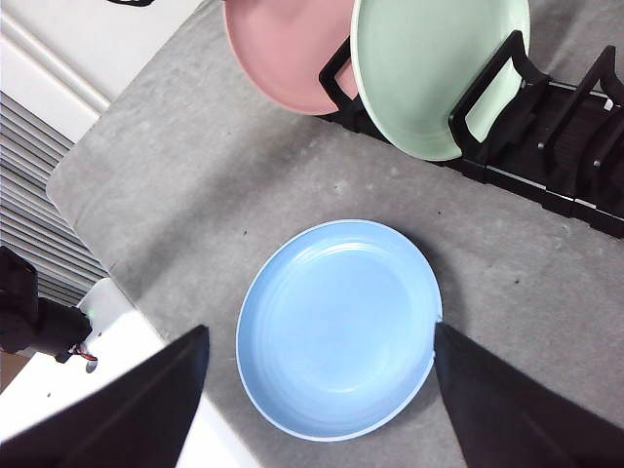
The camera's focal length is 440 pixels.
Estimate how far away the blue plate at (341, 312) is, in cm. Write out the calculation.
Real span ≈ 19.2 cm
Opposite edges: (316, 440), (359, 221)
Span in pixels = √((359 − 316)² + (440 − 221)²) = 223 px
Distance = focal length × real span ÷ span in pixels = 440 × 19.2 ÷ 223 = 37.9 cm
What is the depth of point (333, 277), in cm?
42.4
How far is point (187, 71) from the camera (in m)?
0.755
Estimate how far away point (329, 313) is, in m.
0.411
